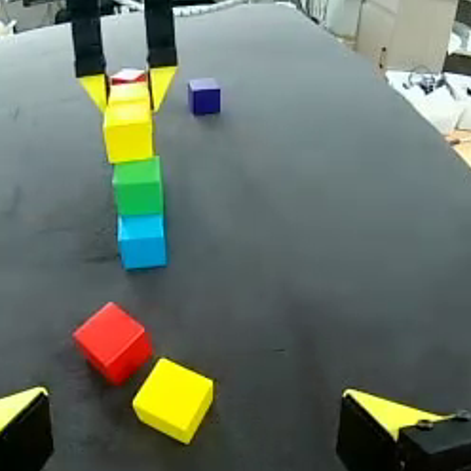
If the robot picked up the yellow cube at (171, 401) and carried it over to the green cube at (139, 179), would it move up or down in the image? up
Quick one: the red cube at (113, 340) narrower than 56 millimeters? Yep
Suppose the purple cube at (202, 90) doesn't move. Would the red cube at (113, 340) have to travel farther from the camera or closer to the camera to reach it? farther
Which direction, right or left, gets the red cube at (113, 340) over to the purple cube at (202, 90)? right
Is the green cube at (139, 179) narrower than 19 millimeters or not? Nope
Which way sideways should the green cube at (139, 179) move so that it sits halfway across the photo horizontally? right
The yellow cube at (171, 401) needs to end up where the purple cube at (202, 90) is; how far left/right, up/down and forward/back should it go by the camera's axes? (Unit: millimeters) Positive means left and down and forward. (-20, -244, +208)
